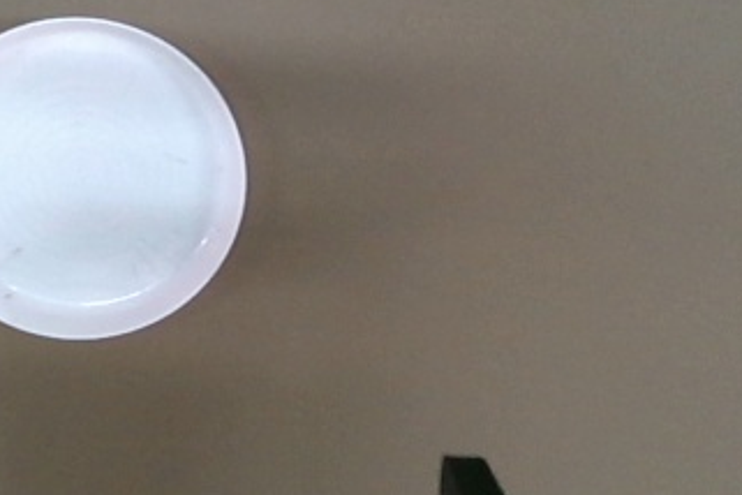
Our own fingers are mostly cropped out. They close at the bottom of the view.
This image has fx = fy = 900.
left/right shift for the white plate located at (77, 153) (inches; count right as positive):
-3.2
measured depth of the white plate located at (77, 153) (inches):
20.0
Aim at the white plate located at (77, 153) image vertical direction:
up
